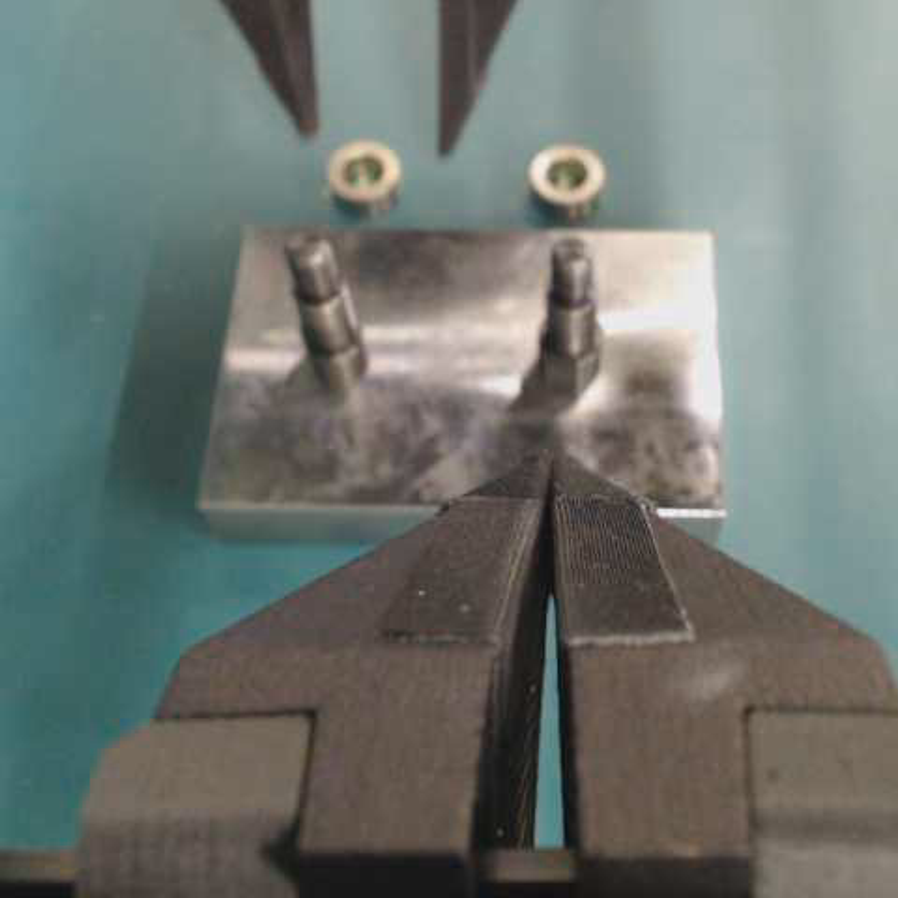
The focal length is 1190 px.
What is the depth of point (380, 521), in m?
0.33
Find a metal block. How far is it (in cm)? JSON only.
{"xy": [309, 459], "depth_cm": 33.4}
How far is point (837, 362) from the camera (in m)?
0.37
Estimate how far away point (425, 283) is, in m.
0.36
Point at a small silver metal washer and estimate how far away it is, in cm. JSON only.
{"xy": [363, 169], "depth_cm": 40.7}
